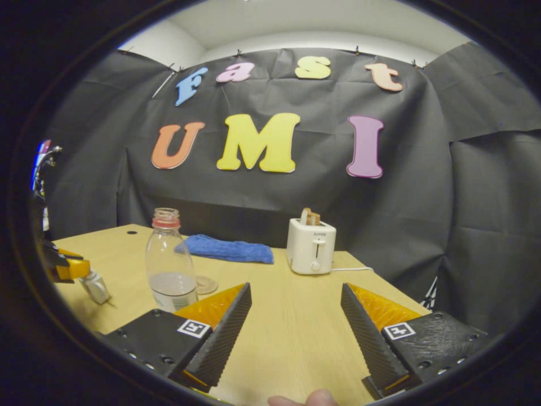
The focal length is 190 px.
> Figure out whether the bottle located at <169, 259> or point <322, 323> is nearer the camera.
bottle located at <169, 259>
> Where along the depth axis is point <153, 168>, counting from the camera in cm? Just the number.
82.7
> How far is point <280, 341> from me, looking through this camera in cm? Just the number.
21.3
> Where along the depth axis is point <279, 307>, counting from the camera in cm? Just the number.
32.9
